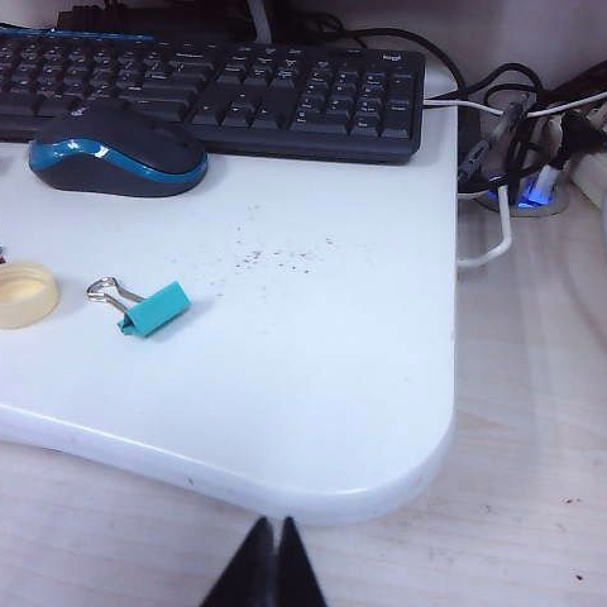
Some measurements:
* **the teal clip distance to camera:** 23.1 centimetres.
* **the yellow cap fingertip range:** 20.3 centimetres.
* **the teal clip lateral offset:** Left by 6.6 centimetres.
